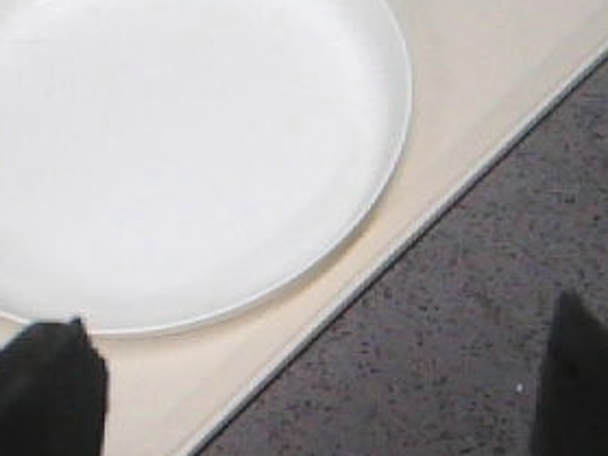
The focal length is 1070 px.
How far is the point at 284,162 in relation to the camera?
0.367m

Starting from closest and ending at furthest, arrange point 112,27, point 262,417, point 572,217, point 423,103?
point 262,417
point 572,217
point 423,103
point 112,27

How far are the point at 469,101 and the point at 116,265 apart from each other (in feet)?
0.447

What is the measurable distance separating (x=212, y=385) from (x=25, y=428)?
0.761ft

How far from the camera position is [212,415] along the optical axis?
12.64 inches

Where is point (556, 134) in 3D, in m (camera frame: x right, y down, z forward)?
(0.088, -0.033, 0.371)

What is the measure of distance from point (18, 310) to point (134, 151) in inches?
2.79

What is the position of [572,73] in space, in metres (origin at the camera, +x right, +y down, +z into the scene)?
(0.096, -0.055, 0.377)

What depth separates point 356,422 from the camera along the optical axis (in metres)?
0.323

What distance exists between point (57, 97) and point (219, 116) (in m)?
0.062

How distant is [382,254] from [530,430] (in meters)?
0.071

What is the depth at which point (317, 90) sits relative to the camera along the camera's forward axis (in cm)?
38.2

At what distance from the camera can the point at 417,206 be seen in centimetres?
35.7

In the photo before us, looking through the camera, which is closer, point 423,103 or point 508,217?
point 508,217

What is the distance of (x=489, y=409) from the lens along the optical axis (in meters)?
0.322

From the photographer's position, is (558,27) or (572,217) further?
(558,27)

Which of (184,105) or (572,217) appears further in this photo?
(184,105)

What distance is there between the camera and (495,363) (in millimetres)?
329

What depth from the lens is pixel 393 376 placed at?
33.0cm

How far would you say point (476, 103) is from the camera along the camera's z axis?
1.241 ft

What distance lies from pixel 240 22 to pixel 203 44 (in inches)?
0.66

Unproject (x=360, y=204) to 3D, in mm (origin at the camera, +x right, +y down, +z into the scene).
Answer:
(19, -8, 348)

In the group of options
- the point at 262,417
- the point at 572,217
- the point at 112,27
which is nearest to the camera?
the point at 262,417
